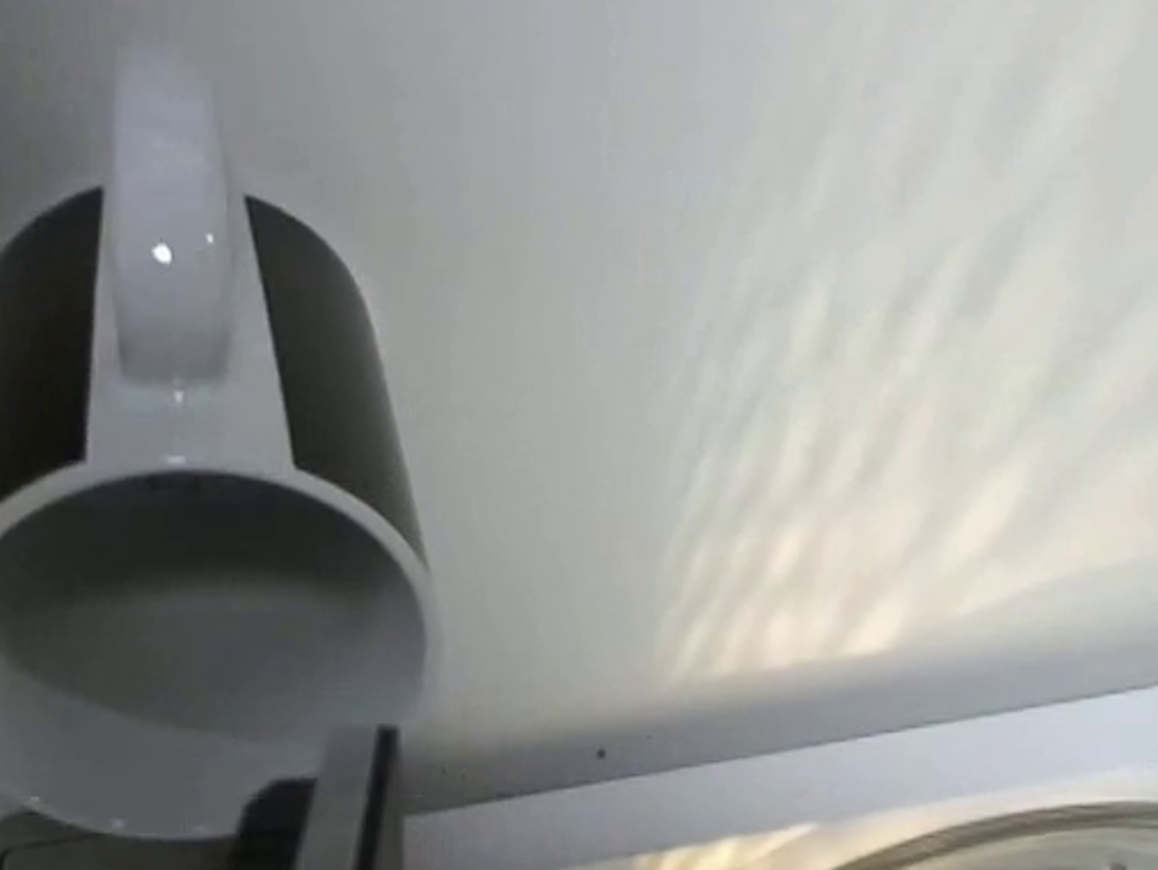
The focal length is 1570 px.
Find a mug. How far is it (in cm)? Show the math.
Position in the image: (181, 580)
Opposite edges: (148, 836), (240, 195)
Apparent span = √((240 − 148)² + (836 − 195)²) = 648 px
True span ≈ 12.4 cm
Depth = focal length × true span / apparent span = 1570 × 12.4 / 648 = 30.0 cm
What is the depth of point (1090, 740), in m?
0.441
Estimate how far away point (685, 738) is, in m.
0.452
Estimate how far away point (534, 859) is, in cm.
42.2
